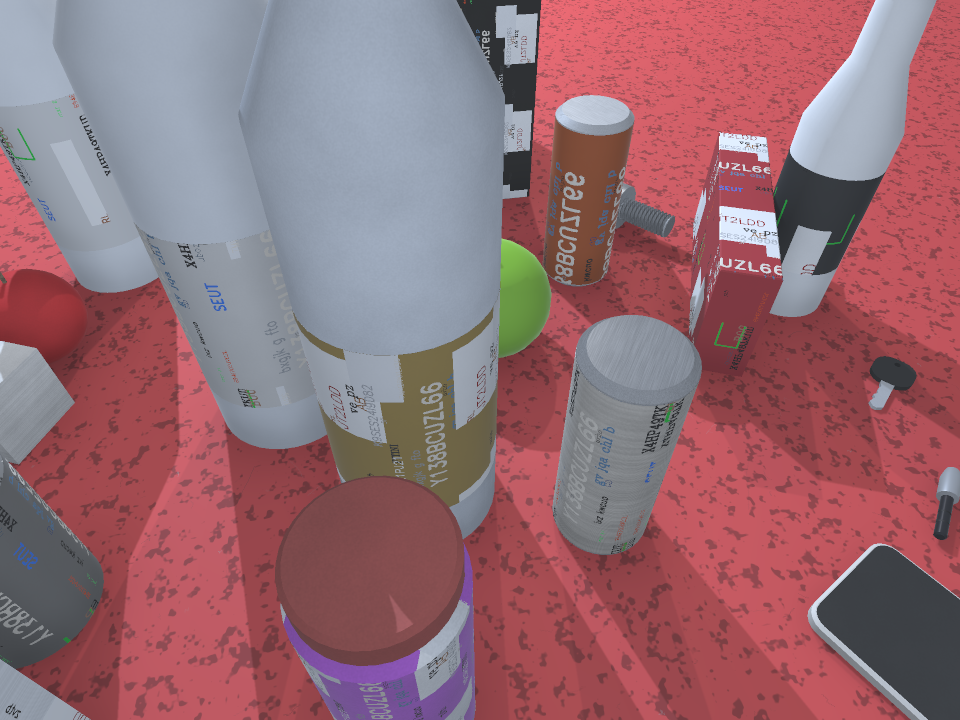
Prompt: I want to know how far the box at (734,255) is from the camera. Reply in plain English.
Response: From where the picture was taken, the box at (734,255) is about 0.396 m away.

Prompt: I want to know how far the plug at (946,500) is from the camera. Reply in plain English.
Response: From where the picture was taken, the plug at (946,500) is about 0.364 m away.

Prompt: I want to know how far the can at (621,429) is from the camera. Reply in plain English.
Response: From where the picture was taken, the can at (621,429) is about 0.269 m away.

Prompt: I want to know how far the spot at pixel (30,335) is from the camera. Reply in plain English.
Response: From where the picture was taken, the spot at pixel (30,335) is about 0.412 m away.

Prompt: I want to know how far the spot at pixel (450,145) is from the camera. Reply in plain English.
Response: From where the picture was taken, the spot at pixel (450,145) is about 0.190 m away.

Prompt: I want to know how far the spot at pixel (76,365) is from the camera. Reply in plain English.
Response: From where the picture was taken, the spot at pixel (76,365) is about 0.450 m away.

